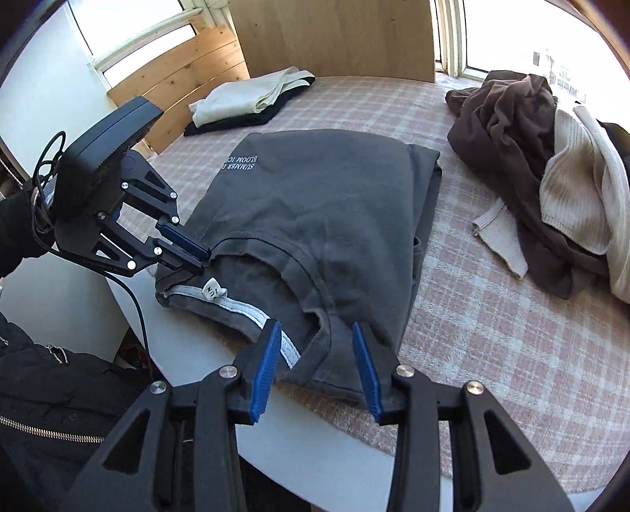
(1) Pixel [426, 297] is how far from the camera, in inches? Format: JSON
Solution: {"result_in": 7.0}
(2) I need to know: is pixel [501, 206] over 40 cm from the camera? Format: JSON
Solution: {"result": false}
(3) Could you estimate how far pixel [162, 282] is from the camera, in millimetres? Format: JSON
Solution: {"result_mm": 212}
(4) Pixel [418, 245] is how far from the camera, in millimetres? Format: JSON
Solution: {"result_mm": 189}
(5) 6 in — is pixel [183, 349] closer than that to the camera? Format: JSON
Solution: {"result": false}
